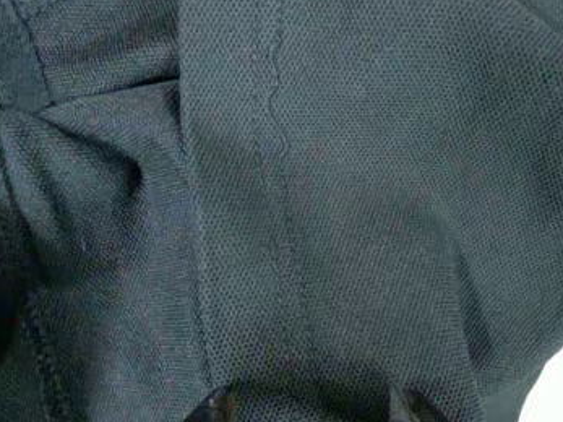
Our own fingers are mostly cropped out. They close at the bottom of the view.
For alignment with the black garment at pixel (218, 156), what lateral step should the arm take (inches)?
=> Left 0.8 inches
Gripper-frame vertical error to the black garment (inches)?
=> Up 1.6 inches
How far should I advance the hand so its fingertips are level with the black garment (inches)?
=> Approx. 1.0 inches
